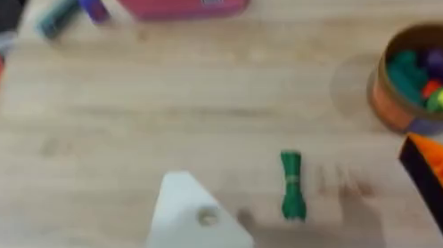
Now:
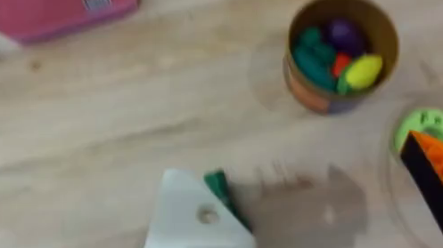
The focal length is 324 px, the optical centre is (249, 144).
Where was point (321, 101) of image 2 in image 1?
[405, 116]
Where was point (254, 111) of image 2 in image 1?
[329, 118]
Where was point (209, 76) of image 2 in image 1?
[293, 78]
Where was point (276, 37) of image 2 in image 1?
[366, 58]
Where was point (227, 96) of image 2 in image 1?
[306, 99]
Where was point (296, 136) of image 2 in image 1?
[367, 151]
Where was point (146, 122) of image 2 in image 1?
[225, 105]
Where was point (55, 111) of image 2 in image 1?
[149, 78]
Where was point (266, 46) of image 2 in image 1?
[353, 62]
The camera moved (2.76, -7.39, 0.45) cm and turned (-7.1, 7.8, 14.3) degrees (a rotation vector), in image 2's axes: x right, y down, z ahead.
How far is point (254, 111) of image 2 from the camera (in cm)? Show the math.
In image 1: (329, 118)
Lens distortion: small
With the camera's turn undone = (329, 118) rotated by (7.1, -7.8, -14.3) degrees = (271, 65)
Disparity in y = 65 - 111 = -46 px
Pixels from centre = 65 - 144 = -79 px
Depth = (focal length * move down - pixels from centre * move ahead) / disparity = (324 * (-7.39) - (-79) * 0.45) / (-46) = (-2394.36 - (-35.55)) / (-46) = -2358.81 / (-46) = 51.3 cm
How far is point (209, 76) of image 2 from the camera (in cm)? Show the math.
In image 1: (293, 78)
Lens distortion: small
With the camera's turn undone = (293, 78) rotated by (7.1, -7.8, -14.3) degrees = (227, 32)
Disparity in y = 32 - 76 = -44 px
Pixels from centre = 32 - 144 = -112 px
Depth = (focal length * move down - pixels from centre * move ahead) / disparity = (324 * (-7.39) - (-112) * 0.45) / (-44) = (-2394.36 - (-50.4)) / (-44) = -2343.96 / (-44) = 53.3 cm
